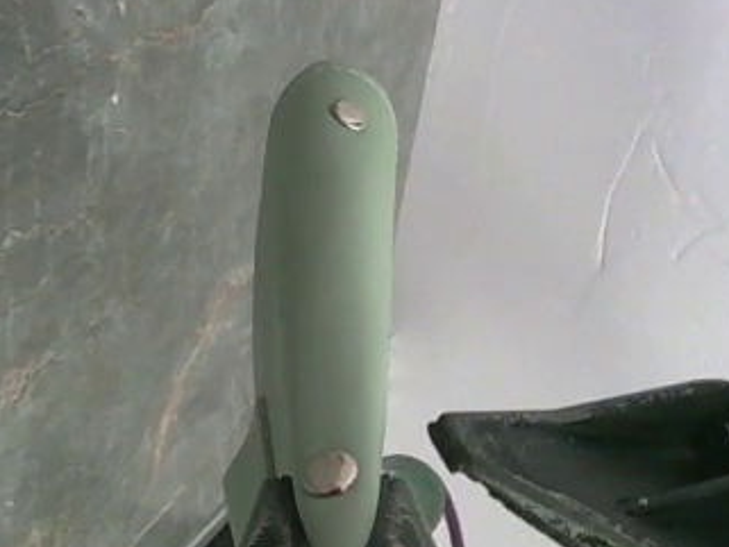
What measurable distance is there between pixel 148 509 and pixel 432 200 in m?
0.386

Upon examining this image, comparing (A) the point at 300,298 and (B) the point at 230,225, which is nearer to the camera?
(A) the point at 300,298

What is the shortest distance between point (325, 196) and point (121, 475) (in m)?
0.216

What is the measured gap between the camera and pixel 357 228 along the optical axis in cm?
15.0

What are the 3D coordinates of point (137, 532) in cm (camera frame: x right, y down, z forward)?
(-8.5, 9.7, 35.9)

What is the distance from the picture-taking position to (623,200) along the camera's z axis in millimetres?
668

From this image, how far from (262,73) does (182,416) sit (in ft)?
0.437

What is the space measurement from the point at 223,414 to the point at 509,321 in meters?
0.332

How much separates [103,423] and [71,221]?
7.7cm

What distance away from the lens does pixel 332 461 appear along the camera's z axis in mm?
125

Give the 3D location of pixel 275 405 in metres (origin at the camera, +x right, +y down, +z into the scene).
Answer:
(-0.012, 0.018, 0.135)

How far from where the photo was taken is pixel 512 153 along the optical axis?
680 mm

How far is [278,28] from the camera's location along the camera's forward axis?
0.378m

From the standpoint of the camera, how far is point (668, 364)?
0.683m

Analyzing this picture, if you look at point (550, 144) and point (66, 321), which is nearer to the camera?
point (66, 321)

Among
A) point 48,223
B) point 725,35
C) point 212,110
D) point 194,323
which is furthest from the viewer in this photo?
point 725,35

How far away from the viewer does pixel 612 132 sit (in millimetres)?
660

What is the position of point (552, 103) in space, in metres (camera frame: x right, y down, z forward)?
(0.124, -0.111, 0.666)

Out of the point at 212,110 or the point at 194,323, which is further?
the point at 194,323

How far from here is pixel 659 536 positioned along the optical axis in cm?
18.4

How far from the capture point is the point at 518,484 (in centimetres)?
17.3

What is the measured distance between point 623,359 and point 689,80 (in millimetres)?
192

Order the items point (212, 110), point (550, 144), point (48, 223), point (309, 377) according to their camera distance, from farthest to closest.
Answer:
point (550, 144), point (212, 110), point (48, 223), point (309, 377)
